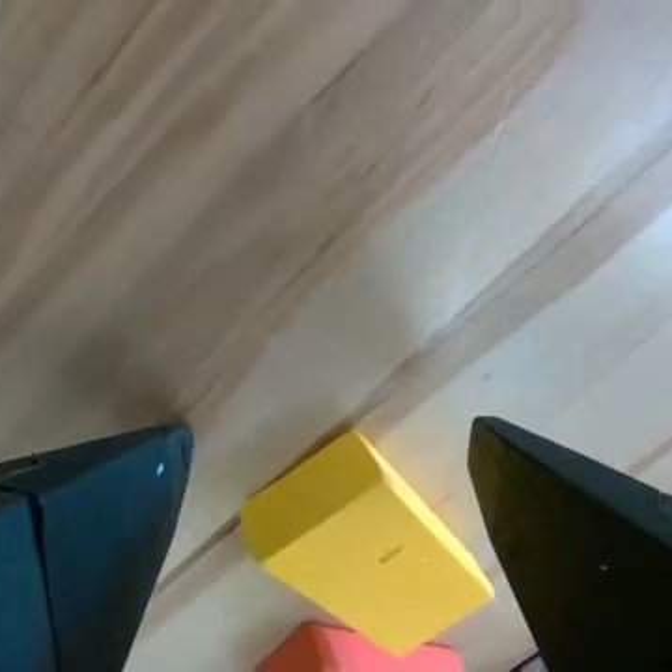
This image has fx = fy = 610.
breadth of the yellow block:
29 mm
